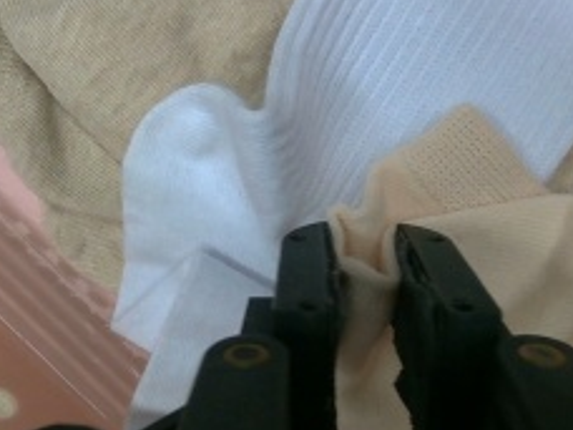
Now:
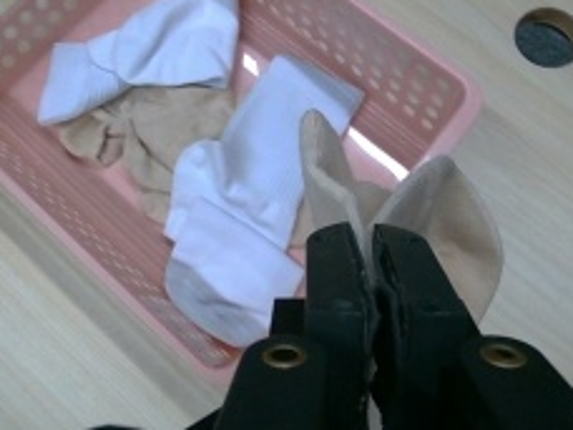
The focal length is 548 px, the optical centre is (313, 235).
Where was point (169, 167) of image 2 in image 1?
[111, 149]
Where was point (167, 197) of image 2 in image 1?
[114, 231]
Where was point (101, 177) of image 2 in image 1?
out of view
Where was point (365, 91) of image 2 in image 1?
out of view
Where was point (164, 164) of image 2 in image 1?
[96, 139]
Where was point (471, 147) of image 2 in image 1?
out of view
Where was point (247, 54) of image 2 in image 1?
out of view
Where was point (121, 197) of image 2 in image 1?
[4, 204]
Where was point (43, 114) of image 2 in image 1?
out of view
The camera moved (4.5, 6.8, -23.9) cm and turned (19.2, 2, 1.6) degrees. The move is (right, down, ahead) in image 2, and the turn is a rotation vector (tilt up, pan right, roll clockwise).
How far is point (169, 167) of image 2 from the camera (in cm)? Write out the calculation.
In image 1: (111, 149)
Lens distortion: small
Without the rotation = (111, 149) rotated by (-19.2, -2, -1.6) degrees = (88, 341)
Parallax in y = 341 − 167 = 174 px
Pixels from centre = 341 − 235 = 106 px
Depth = (focal length × move down − pixels from centre × move ahead) / parallax = (548 × 6.8 − 106 × (-23.9)) / 174 = (3726.4 − (-2533.4)) / 174 = 6259.8 / 174 = 36.0 cm
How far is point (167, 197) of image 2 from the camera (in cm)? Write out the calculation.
In image 1: (114, 231)
Lens distortion: small
Without the rotation = (114, 231) rotated by (-19.2, -2, -1.6) degrees = (82, 429)
Parallax in y = 429 − 197 = 232 px
Pixels from centre = 429 − 235 = 194 px
Depth = (focal length × move down − pixels from centre × move ahead) / parallax = (548 × 6.8 − 194 × (-23.9)) / 232 = (3726.4 − (-4636.6)) / 232 = 8363 / 232 = 36.0 cm
